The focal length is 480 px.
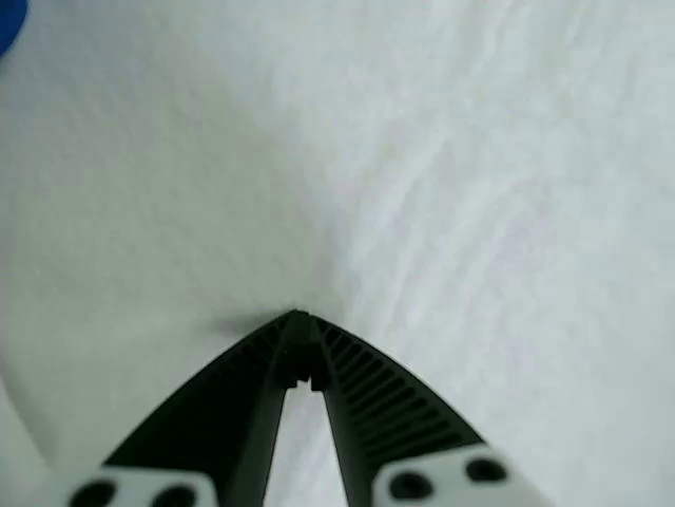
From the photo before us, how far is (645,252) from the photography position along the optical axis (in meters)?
0.12

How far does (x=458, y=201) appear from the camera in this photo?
0.12m

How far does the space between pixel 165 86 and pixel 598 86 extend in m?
0.10

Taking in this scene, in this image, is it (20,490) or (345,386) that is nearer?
(345,386)

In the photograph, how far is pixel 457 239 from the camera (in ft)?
0.39

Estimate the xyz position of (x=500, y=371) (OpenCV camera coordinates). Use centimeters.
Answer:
(4.3, 3.1, 12.7)

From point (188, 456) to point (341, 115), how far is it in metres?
0.08

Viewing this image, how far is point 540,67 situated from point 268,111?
6.4 cm

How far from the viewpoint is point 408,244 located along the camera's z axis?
120 millimetres

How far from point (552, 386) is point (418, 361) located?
0.04m

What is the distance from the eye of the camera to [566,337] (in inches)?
4.92

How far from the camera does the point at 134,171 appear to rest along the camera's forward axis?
0.12m

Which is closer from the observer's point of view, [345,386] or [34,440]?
[345,386]

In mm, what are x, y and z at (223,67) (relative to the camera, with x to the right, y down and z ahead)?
(-27, -44, 112)

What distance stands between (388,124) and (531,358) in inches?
2.81

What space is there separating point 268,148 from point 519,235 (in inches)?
2.59

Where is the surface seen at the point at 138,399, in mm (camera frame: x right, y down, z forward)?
(-54, 39, 130)

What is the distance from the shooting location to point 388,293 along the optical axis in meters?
0.12

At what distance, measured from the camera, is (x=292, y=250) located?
0.12m

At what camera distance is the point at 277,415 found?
10.8 cm
